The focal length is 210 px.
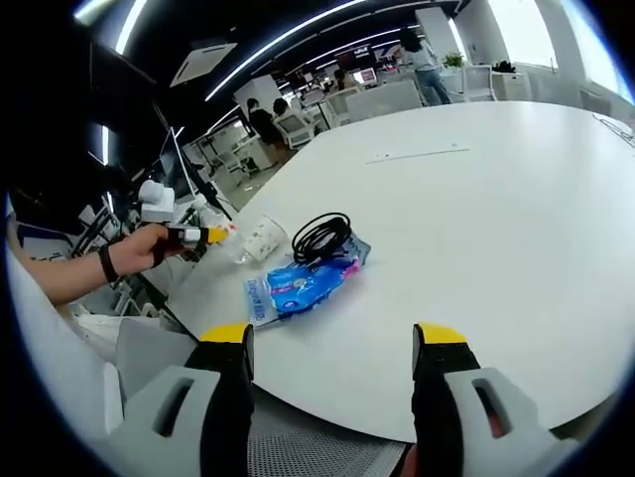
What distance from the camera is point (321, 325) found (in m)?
0.251

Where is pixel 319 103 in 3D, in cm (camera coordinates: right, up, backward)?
(-12.7, 236.9, -332.4)

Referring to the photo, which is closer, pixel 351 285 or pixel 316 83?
pixel 351 285

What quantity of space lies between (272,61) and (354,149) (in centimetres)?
535.4

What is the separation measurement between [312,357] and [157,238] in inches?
12.18

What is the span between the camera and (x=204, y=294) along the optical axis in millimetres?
415

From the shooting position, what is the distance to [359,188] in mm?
471

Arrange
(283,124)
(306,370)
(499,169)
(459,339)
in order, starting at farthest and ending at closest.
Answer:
(283,124) → (499,169) → (306,370) → (459,339)

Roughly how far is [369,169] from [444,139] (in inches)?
9.93

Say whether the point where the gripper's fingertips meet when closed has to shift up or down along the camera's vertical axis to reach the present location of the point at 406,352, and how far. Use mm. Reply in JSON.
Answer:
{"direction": "down", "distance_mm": 69}

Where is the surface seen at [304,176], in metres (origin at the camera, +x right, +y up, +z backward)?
(-0.077, 0.192, -0.690)

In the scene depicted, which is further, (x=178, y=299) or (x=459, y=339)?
(x=178, y=299)

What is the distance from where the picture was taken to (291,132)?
9.447ft

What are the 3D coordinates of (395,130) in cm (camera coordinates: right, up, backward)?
(25.8, 38.7, -69.5)

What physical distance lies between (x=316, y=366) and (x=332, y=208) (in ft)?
1.062

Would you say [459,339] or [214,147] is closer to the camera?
[459,339]

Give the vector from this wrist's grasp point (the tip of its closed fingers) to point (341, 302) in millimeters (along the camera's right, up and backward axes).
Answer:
(8, -36, -139)

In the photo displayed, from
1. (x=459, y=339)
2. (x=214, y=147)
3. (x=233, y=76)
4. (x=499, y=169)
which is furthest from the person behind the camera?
(x=214, y=147)

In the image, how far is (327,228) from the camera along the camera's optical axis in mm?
371

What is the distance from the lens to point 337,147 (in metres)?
0.793

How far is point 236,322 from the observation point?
12.30 inches

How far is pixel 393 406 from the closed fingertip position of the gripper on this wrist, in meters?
0.124

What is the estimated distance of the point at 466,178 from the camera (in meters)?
0.337

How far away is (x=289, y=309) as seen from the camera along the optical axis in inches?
9.46

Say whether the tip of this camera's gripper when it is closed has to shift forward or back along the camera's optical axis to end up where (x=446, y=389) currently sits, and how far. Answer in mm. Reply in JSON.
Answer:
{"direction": "back", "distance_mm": 79}

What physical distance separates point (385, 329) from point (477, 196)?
0.272 metres

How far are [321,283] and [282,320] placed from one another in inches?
3.33
